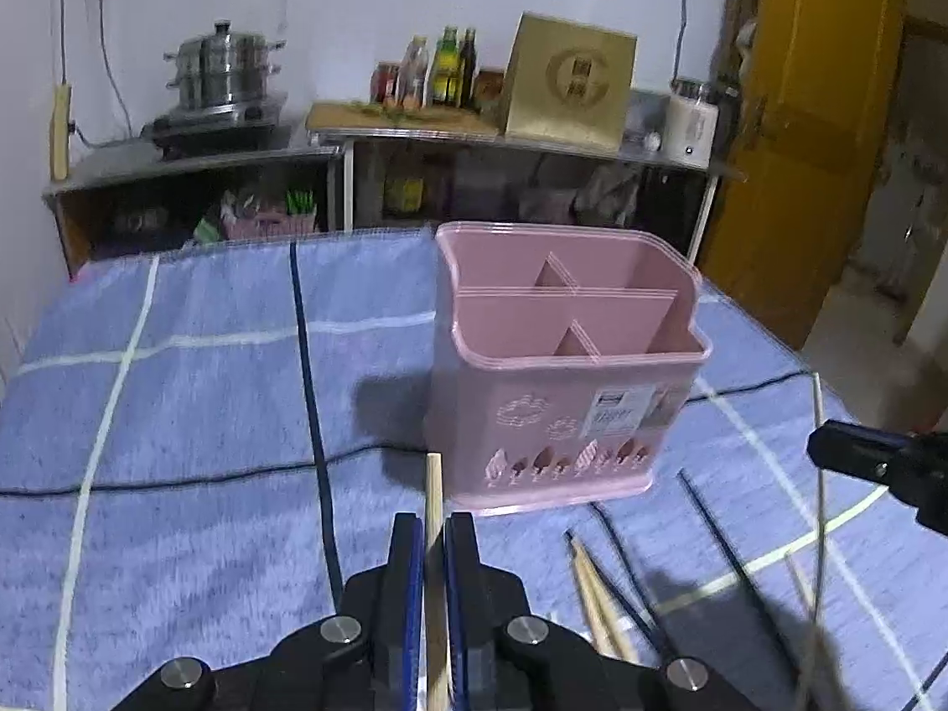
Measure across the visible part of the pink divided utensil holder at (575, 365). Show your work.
Real size ≈ 17.3 cm
Opposite edges: (561, 505), (577, 228)
Size in pixels = √((577 - 561)² + (505 - 228)²) = 277 px
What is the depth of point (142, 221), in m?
1.123
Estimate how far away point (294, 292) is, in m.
0.476
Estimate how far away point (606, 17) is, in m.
1.262
